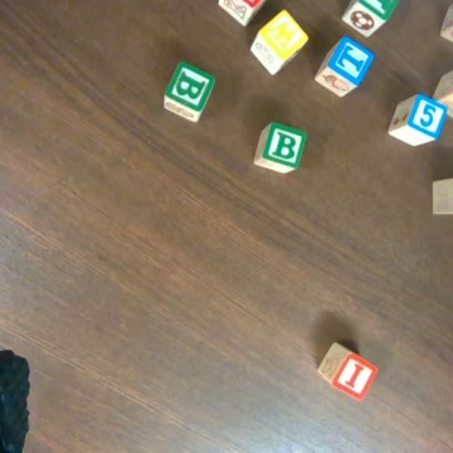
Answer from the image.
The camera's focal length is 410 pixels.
**I'm wondering whether the red-faced cube seen at (347,371) is less wide than 3 cm. Answer yes or no.**
No.

**What is the direct line distance between the green cube seen at (191,86) and the red-faced cube seen at (347,371)? Tell me briefly.**
About 25.6 cm.

